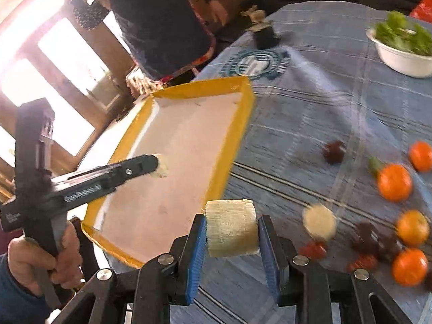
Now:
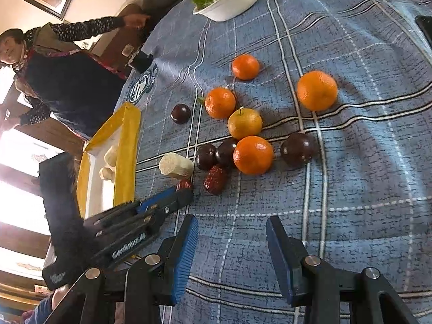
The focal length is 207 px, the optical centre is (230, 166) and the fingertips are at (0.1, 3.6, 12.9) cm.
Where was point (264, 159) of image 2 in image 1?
[420, 278]
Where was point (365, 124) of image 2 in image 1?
out of view
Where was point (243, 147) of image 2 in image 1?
[416, 258]
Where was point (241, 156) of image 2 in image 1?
[409, 267]
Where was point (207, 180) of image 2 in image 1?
[357, 264]
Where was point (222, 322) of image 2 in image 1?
out of view
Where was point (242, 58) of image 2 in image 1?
[425, 146]
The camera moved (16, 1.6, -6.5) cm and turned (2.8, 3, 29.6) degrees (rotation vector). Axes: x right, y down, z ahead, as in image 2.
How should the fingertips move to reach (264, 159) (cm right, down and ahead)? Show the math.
Same point in image 1: (420, 278)
Lens distortion: too large to triangulate
Depth ≈ 17.2 cm
Right of the camera = (x - centre x) · depth / focal length = (264 - 230) · 17.2 / 207 = 2.8 cm
Down from the camera = (y - centre y) · depth / focal length = (159 - 166) · 17.2 / 207 = -0.6 cm
Offset = (right, down, depth) - fingertips = (2.8, -0.6, 17.2) - (0.1, 3.6, 12.9) = (2.7, -4.2, 4.3) cm
Would closing now pinch that exact spot? no
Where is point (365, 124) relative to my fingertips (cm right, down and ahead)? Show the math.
Same point in image 1: out of view, so can't triangulate
Depth ≈ 14.0 cm
Right of the camera ≈ 11.1 cm
Down from the camera ≈ -3.5 cm
Offset = (right, down, depth) - fingertips = (11.1, -3.5, 14.0) - (0.1, 3.6, 12.9) = (11.0, -7.1, 1.1) cm
Would closing now pinch that exact spot? no
